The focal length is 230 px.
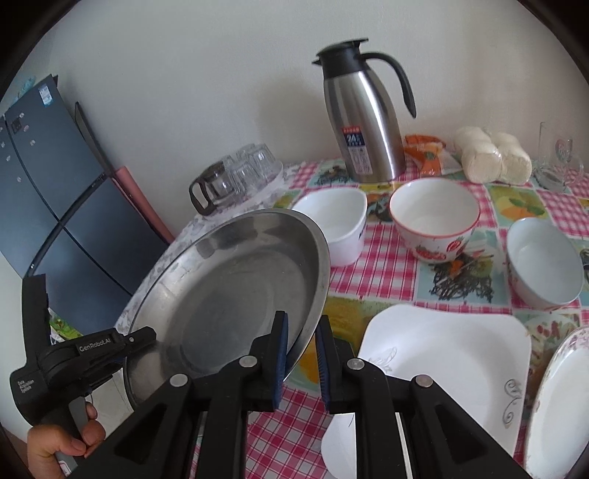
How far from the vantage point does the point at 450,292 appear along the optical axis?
8.12 inches

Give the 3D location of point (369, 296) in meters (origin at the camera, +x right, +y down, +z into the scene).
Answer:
(0.082, 0.042, 0.250)

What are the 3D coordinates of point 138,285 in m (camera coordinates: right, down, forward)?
(-0.989, 0.154, 1.144)

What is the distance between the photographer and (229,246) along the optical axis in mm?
235

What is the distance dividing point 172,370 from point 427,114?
0.624m

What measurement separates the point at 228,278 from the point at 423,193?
10.26 inches

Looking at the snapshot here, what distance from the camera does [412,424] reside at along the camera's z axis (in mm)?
52

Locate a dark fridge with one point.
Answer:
[44,192]

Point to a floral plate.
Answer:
(560,402)

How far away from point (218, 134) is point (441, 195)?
700mm

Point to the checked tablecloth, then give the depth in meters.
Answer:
(383, 273), 0.262 meters

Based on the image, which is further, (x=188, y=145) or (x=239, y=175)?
(x=188, y=145)

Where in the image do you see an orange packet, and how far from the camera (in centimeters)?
[427,151], 32.5 centimeters

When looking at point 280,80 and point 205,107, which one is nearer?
point 280,80

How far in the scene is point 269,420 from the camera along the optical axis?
19.1cm

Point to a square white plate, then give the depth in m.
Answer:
(445,369), 0.155 m

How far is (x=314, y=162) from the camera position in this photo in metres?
0.556

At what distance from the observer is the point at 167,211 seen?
1205 millimetres

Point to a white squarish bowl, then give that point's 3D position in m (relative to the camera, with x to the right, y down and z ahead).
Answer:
[335, 221], at (0.057, -0.059, 0.344)

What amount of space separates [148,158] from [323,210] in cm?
107.9

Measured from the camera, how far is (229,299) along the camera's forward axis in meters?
0.195

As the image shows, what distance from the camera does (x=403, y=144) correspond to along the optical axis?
1.270 ft

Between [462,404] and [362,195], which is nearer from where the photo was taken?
[462,404]
